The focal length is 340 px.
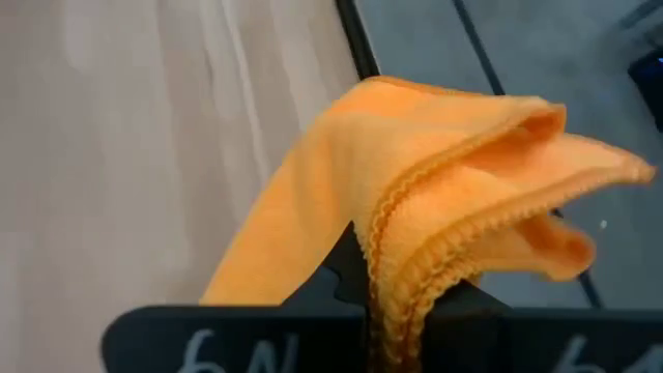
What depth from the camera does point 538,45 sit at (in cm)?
220.6

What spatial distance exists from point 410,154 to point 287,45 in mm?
416

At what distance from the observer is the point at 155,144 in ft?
1.183

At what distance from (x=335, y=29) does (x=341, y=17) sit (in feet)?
0.090

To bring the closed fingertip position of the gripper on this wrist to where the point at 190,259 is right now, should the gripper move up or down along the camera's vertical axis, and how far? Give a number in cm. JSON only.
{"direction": "down", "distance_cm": 5.3}

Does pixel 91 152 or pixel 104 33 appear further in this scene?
pixel 104 33

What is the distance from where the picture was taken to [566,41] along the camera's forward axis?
2307 mm

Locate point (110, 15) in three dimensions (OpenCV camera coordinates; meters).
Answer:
(-0.264, -0.207, 0.396)

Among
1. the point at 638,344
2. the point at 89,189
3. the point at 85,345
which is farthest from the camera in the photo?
the point at 89,189

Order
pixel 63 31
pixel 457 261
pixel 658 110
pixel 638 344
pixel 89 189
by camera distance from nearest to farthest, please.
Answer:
pixel 638 344, pixel 457 261, pixel 89 189, pixel 63 31, pixel 658 110

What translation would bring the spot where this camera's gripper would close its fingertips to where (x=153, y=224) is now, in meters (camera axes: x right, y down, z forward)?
(-0.188, 0.018, 0.224)

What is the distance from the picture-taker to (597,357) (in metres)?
0.035

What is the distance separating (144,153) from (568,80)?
8.562 feet

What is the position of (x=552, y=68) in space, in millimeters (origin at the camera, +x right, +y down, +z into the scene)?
(1442, -774, 2159)

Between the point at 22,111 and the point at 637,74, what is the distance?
129.72 inches

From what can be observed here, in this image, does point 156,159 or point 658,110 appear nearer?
point 156,159

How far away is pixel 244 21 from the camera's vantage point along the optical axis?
448 millimetres

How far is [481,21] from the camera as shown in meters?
2.119

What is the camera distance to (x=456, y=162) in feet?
0.297

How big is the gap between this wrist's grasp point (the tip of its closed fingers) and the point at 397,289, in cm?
4.3

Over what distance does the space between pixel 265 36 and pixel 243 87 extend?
89 millimetres

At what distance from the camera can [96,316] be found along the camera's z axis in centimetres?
29.5

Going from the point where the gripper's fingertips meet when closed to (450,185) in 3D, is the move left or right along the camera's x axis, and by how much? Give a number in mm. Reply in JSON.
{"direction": "right", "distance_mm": 20}

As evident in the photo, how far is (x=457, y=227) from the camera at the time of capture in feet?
0.244

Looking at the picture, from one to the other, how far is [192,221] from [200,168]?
5.9cm

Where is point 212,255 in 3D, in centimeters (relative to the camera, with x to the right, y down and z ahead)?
(-12.0, 6.8, 34.0)

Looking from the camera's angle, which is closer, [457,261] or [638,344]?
[638,344]
